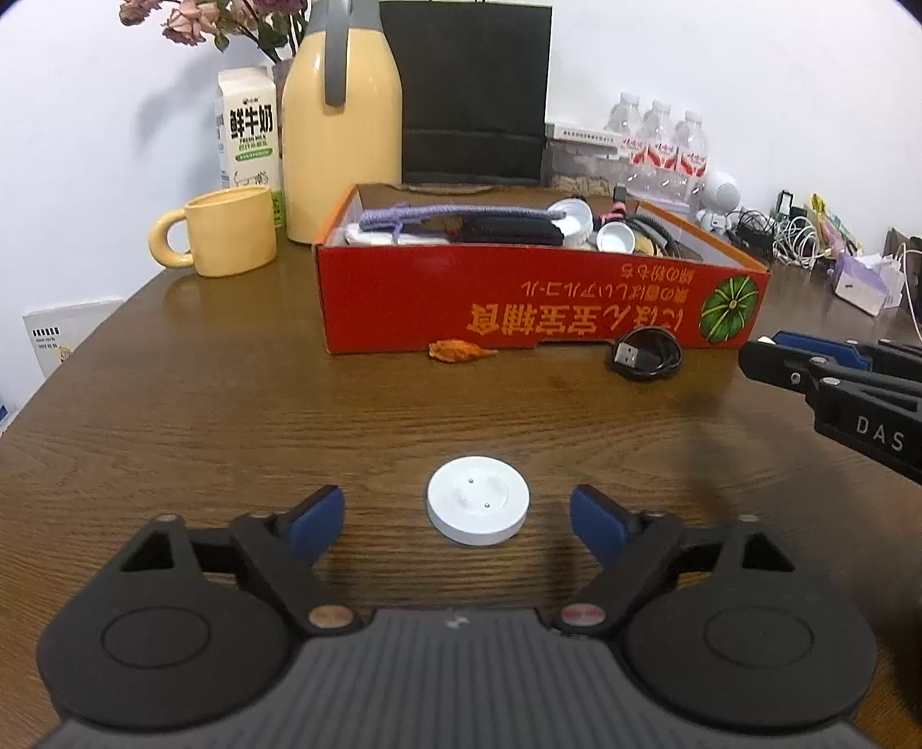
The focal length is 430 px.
> Between the yellow mug and the white disc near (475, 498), which is tinier in actual size?
(A) the white disc (B) the yellow mug
A
> Given that the red box near (488, 295) won't move, must the yellow jug go left or right to reach it?
(A) left (B) right
B
> To bring the yellow mug to the red box near (488, 295), is the motion to the right or to the left in the image?
(A) right (B) left
A
> To reach the yellow mug, which is stationary, would the white disc move closer to the camera or farther from the camera?
(A) closer (B) farther
B
> As the image shows it, is the yellow mug left or right of the white disc?
(A) right (B) left
B
> To be placed on the yellow mug, does the yellow jug have to go down or up in the frame?
(A) up (B) down
B
> Camera-relative depth: does the white disc move closer or farther to get to the yellow jug?
(A) closer (B) farther
B
